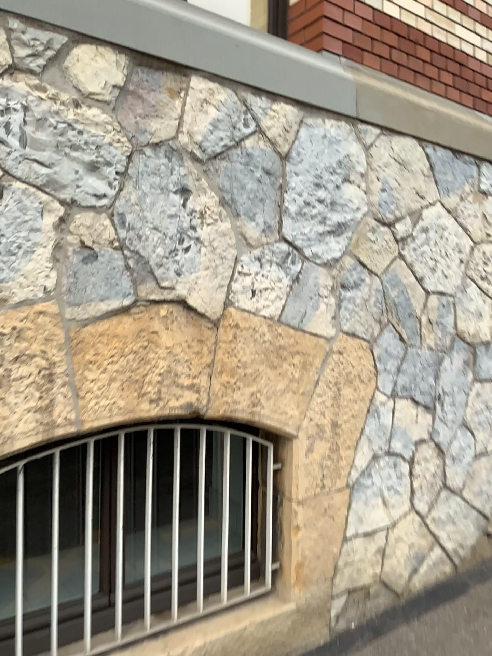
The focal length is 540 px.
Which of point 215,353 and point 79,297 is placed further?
point 215,353

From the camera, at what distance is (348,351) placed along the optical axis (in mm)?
2311

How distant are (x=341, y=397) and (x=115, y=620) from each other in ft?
3.89

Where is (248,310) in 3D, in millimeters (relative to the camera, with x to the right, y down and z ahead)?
(13, -40, 2025)

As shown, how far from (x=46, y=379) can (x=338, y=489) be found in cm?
132

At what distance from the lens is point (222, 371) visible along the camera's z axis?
6.44 ft

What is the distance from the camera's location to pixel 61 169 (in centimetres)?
162

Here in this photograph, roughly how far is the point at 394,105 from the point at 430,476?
178cm

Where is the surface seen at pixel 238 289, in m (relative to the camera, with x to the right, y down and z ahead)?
(-0.02, -0.11, 2.00)

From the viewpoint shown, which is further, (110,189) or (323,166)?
(323,166)

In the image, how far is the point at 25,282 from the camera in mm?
1556

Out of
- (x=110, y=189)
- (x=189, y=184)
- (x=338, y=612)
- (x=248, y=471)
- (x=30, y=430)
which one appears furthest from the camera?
(x=338, y=612)

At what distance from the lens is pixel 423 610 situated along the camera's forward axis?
2.56 m

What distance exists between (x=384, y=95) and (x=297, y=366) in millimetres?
1316

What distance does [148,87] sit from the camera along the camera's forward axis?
70.0 inches

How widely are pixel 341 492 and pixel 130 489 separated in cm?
88

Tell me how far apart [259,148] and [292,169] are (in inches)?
6.7

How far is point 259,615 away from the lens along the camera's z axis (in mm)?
2115

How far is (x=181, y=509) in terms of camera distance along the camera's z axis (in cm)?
231

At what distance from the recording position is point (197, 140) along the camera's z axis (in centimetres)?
189

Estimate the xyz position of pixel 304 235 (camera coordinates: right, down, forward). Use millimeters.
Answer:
(239, -339, 2170)

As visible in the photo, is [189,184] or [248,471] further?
[248,471]

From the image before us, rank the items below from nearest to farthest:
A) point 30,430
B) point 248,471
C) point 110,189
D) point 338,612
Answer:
1. point 30,430
2. point 110,189
3. point 248,471
4. point 338,612
